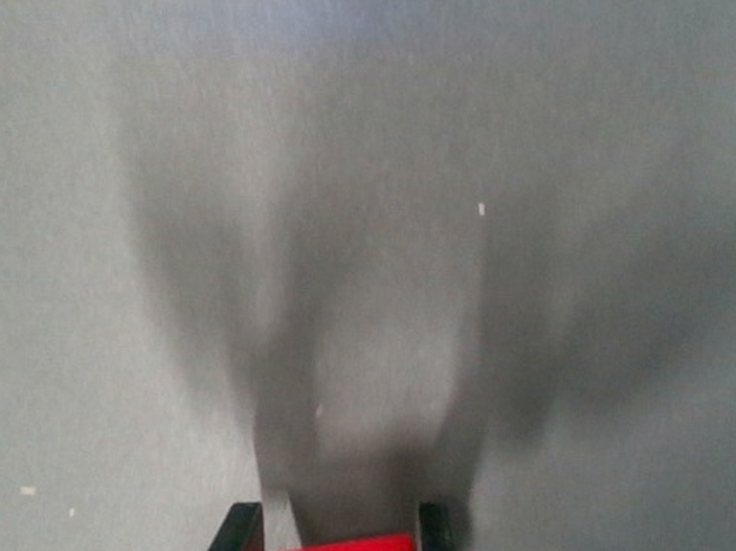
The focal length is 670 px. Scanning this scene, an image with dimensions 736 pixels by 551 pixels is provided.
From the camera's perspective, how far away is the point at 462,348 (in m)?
0.15

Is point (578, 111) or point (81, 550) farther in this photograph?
point (81, 550)

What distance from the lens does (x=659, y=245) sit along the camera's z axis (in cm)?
14.1

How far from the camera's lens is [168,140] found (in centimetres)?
13.9

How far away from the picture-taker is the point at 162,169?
5.53 inches

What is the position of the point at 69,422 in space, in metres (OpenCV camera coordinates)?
(-0.072, 0.035, 0.158)

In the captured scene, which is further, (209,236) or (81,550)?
(81,550)

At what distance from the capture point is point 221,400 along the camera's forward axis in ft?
0.51

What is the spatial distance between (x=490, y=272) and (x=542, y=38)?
0.05m

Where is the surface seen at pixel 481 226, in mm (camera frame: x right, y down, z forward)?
(24, -10, 141)

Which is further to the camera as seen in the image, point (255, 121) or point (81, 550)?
point (81, 550)

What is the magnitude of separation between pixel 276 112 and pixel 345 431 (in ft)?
0.24

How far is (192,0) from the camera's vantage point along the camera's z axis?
132 millimetres

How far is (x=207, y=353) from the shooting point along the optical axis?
15.1cm

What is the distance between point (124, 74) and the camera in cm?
13.6

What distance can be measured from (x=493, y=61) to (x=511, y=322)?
0.179 feet

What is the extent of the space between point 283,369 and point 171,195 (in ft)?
0.15

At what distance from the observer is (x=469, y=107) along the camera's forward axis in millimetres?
135

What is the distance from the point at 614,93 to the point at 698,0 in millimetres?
22

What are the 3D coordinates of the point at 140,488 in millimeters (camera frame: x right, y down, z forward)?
(-56, 53, 162)

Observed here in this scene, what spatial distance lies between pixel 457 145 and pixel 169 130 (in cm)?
5.9
